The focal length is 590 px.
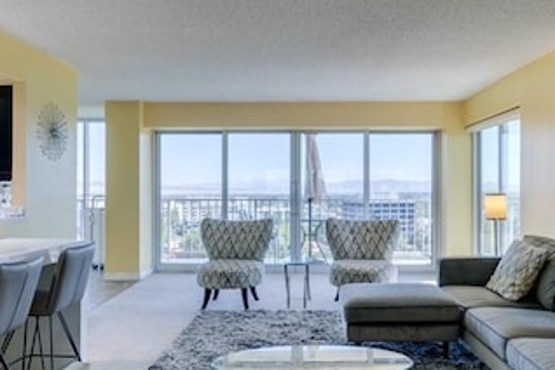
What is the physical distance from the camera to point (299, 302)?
20.5 feet

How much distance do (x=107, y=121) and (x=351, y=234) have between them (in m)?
3.59

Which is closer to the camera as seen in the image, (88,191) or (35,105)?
(35,105)

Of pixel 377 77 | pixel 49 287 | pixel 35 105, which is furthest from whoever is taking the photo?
pixel 377 77

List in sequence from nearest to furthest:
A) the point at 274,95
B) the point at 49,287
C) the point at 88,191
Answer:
1. the point at 49,287
2. the point at 274,95
3. the point at 88,191

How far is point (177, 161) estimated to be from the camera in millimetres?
8359

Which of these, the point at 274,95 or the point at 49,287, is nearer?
the point at 49,287

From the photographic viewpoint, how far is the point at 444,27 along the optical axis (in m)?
4.00

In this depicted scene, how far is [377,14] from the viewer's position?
12.2 feet

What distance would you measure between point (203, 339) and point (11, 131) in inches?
87.0

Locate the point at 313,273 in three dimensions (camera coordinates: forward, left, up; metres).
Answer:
(7.92, -0.49, -1.19)

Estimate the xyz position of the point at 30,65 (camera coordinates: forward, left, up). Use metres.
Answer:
(4.71, 1.94, 0.95)

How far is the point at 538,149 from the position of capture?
16.5 ft

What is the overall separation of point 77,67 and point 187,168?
307 cm

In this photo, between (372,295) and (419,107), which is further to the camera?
(419,107)

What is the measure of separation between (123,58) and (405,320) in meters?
3.17

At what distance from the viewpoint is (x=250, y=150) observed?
8.23 m

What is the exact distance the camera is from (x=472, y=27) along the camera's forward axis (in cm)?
399

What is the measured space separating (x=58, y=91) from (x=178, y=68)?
3.51ft

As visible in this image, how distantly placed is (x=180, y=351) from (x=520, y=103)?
3.79 meters

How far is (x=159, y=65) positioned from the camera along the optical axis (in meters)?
5.35

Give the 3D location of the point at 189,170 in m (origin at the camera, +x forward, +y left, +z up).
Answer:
(8.33, 1.23, 0.21)

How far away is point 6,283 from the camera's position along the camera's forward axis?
9.49ft
